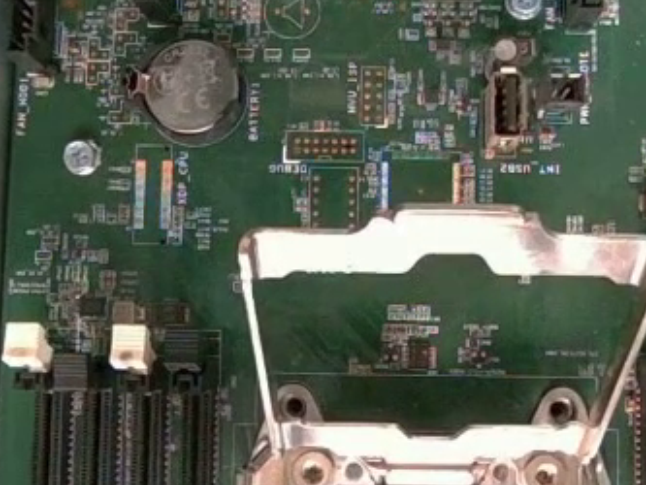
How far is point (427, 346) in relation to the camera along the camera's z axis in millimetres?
159

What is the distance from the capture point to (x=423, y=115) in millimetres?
165

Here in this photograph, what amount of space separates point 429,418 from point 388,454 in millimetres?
13

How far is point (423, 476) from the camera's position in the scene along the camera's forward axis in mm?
150

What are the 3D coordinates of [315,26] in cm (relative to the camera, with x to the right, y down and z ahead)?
(-0.1, -4.7, 16.9)

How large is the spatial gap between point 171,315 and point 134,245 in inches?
0.67

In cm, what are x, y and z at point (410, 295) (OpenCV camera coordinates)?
(1.9, 1.1, 16.1)

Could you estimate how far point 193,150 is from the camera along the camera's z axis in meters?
0.168

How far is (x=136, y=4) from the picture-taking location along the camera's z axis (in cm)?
16.2

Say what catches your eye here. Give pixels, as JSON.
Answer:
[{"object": "thin silvery metal-frame cpu cover", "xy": [454, 245]}]

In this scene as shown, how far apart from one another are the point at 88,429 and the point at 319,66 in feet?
0.296

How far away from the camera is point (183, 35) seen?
17.1 centimetres

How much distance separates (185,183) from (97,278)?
0.090 ft

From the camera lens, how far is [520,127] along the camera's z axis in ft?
0.497

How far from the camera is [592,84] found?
16.3 cm
